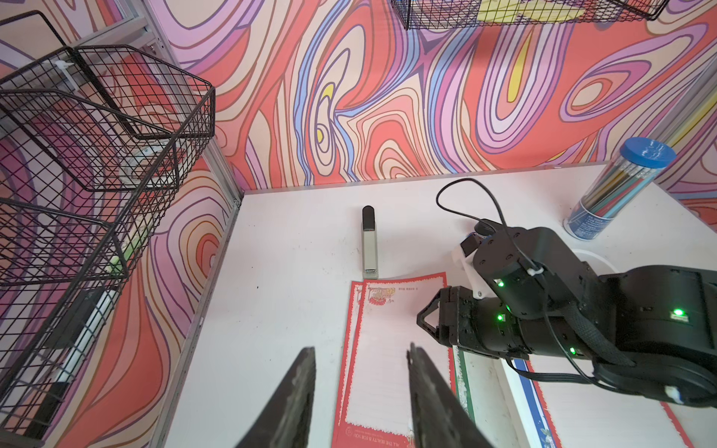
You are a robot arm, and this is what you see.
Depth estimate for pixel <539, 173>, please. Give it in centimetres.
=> ~70.5 cm
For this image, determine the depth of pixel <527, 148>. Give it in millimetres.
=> ~718 mm
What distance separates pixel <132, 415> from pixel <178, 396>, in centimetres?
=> ~5.7 cm
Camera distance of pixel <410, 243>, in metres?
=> ~0.574 m
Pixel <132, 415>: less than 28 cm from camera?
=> no
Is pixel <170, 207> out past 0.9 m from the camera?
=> no
